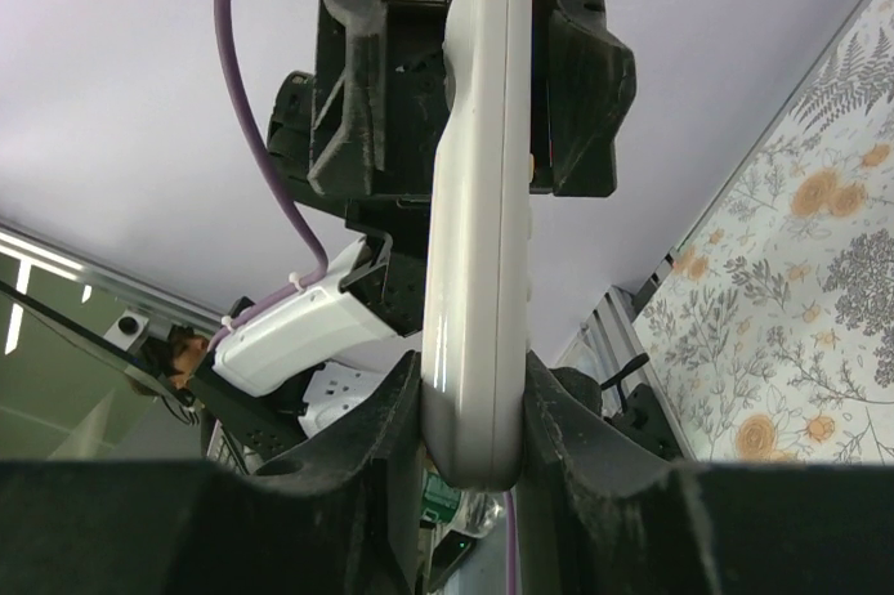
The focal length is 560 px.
Determine how far the end effector tips are from the remote control seen at column 478, row 235. Answer in inches. Leave out the unit.
Answer:
1.8
